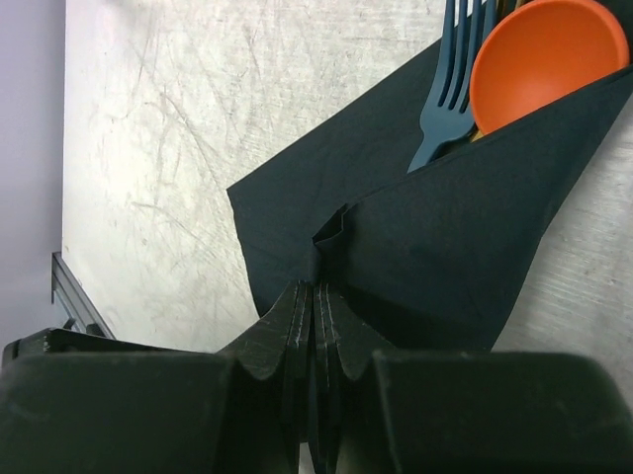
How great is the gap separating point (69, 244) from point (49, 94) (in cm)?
20.8

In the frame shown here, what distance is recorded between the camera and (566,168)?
112mm

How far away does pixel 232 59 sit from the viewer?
24.0 centimetres

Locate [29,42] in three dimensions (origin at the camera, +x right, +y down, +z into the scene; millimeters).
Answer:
(-365, -247, 493)

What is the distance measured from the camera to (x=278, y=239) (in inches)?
8.61

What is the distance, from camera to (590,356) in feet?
0.389

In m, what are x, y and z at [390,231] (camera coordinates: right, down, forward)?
(0.028, -0.002, 0.143)

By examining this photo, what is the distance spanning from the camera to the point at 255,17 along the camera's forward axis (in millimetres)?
222

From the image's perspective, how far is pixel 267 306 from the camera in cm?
23.0

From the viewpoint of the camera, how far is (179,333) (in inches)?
12.49

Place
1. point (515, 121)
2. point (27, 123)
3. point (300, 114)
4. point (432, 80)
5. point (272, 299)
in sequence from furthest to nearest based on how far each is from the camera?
point (27, 123), point (272, 299), point (300, 114), point (432, 80), point (515, 121)

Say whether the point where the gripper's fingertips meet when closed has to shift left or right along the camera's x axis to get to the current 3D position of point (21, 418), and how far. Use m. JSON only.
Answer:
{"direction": "left", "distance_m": 0.019}

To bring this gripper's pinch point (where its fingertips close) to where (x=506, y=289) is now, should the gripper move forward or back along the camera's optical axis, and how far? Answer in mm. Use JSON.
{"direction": "back", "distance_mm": 20}

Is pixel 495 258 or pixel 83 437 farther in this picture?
pixel 495 258

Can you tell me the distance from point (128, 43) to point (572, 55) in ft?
1.203

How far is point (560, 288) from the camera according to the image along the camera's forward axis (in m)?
0.123

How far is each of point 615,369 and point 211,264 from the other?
228 millimetres

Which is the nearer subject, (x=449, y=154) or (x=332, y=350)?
(x=332, y=350)

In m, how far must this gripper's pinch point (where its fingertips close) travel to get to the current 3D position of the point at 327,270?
0.010

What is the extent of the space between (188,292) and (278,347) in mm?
239

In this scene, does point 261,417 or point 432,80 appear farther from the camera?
point 432,80

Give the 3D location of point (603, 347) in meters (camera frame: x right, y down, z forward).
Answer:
(0.087, 0.034, 0.116)

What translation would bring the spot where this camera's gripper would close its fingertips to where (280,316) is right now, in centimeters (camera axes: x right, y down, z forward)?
(-0.6, 0.2, -4.8)

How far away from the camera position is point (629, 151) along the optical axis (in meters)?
0.109

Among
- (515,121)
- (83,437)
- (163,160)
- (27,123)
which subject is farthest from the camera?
(27,123)

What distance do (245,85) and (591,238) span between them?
0.194 m

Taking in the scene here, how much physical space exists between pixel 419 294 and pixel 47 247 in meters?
0.640
